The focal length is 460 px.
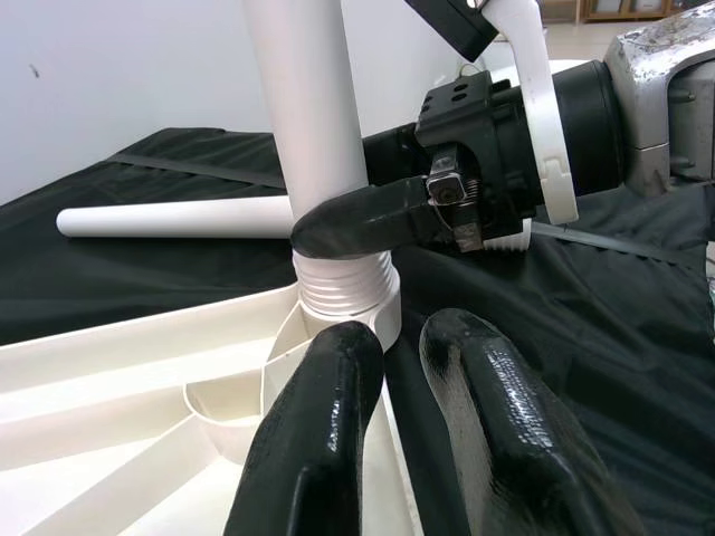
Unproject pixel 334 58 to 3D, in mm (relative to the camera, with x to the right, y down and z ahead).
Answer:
(-10, -78, 163)

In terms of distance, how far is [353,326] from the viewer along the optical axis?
0.307 ft

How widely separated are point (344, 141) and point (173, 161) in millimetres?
343

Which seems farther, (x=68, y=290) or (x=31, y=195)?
(x=31, y=195)

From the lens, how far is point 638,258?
0.844 feet

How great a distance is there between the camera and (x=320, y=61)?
0.529 feet

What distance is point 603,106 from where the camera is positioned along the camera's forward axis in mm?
145

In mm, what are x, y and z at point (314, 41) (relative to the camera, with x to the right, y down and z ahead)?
(-16, -82, 158)

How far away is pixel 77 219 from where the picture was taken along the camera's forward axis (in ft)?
1.076

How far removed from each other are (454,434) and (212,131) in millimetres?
523

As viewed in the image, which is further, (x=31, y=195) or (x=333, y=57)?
(x=31, y=195)

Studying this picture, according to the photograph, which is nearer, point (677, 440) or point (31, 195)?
point (677, 440)

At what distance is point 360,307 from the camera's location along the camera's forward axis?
0.660 feet

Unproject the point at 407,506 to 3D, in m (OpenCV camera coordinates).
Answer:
(0.015, 0.076, 0.146)

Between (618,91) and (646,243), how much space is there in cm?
15.8

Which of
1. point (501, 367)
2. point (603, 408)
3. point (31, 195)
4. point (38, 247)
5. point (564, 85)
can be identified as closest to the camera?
point (501, 367)

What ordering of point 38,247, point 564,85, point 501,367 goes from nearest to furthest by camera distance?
point 501,367
point 564,85
point 38,247

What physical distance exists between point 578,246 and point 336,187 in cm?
16.8

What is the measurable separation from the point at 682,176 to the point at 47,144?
0.525 m

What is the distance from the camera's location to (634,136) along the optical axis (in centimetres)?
14.4

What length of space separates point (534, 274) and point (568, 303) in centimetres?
2.7

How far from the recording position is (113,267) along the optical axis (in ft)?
0.987

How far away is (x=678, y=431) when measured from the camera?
17.4cm
